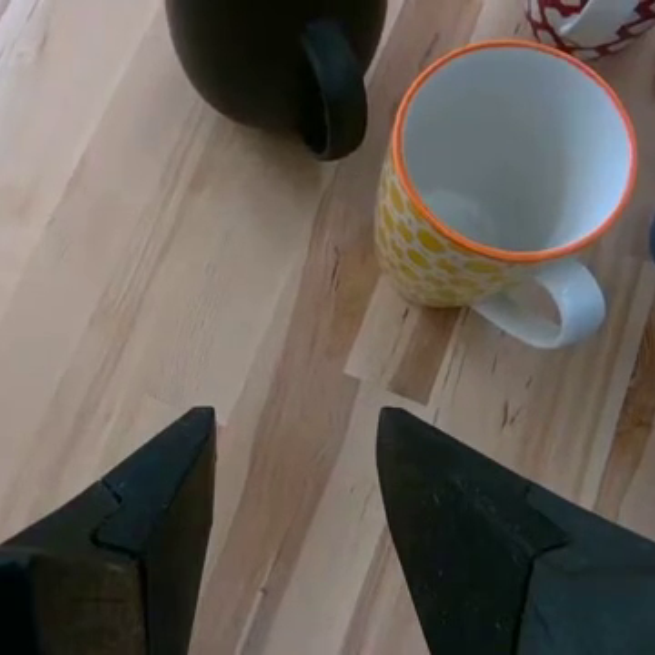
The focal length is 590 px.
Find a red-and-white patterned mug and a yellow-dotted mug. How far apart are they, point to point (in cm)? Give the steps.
Red-and-white patterned mug: pixel (588, 28), depth ≈ 27.6 cm
Yellow-dotted mug: pixel (508, 175), depth ≈ 27.0 cm
Offset across the image ≈ 8.3 cm
Depth offset = 27.6 - 27.0 = 0.6 cm
Total distance = √(offset across the image² + depth offset²) = √(8.3² + 0.6²) = 8.3 cm
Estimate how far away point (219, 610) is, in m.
0.277
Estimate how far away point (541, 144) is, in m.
0.241
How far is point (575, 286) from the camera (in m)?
0.206
